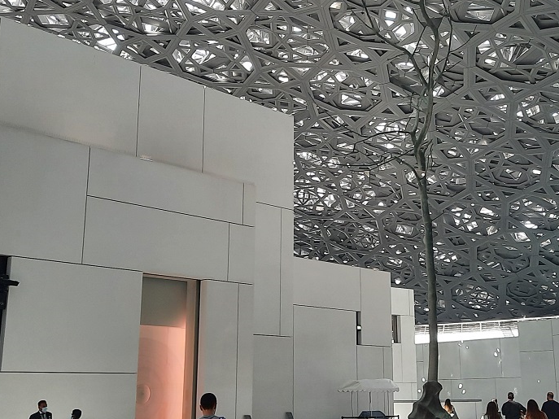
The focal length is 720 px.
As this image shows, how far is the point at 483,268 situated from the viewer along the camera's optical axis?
152 feet

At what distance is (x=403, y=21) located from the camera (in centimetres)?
2732

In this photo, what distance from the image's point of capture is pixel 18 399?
45.3ft

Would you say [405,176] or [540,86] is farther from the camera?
[405,176]

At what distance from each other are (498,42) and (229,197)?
586 inches

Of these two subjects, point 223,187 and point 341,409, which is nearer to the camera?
point 223,187

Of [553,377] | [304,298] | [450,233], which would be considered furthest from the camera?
[450,233]

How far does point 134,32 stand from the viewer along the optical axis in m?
28.8

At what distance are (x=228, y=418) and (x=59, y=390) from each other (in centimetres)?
430

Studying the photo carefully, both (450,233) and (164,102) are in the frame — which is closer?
(164,102)

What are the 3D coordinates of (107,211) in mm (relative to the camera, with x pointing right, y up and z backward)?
(-3767, -47, -15964)

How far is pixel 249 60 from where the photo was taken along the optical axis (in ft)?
101

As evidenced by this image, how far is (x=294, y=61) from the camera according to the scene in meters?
30.5

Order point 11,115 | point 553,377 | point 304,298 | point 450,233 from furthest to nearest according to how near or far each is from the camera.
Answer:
point 450,233 > point 553,377 > point 304,298 > point 11,115

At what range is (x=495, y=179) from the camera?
38.2m

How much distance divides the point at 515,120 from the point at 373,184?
1165cm

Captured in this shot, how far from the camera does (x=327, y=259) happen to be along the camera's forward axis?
169 ft

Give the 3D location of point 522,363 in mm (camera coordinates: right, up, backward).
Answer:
(12187, -7694, -35551)

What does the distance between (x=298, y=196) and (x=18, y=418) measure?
32.3 metres

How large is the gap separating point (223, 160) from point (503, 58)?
14.2 m

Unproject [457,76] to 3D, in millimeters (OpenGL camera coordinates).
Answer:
(7667, 5739, -30262)

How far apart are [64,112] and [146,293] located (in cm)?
466

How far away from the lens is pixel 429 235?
19531 millimetres
